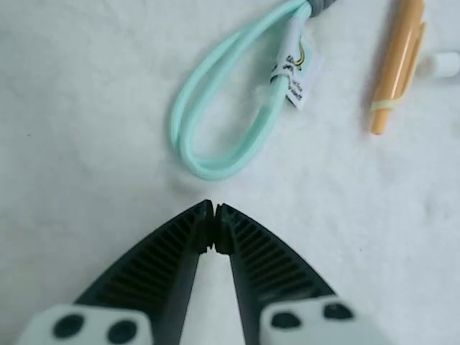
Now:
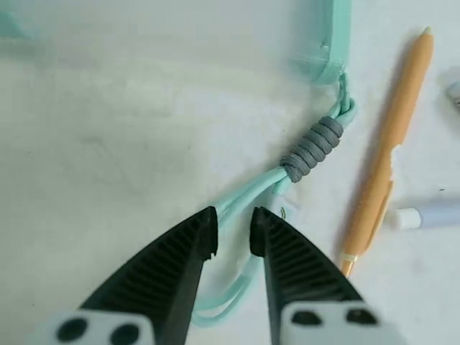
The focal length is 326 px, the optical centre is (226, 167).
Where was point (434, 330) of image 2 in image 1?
out of view
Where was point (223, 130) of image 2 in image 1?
out of view
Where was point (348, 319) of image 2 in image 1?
on the gripper
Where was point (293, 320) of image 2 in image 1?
on the gripper
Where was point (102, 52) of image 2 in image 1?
out of view
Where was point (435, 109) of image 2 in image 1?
out of view
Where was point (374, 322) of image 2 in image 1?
on the gripper
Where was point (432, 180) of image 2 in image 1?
out of view
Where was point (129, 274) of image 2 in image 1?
on the gripper
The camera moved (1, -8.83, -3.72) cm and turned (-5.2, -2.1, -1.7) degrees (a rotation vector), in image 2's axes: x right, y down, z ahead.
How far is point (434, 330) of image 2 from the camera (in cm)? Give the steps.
Same point in image 1: out of view, so can't triangulate
Depth by eye ≈ 18.7 cm
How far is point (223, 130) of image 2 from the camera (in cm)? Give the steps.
Same point in image 1: out of view, so can't triangulate
Depth by eye ≈ 18.2 cm
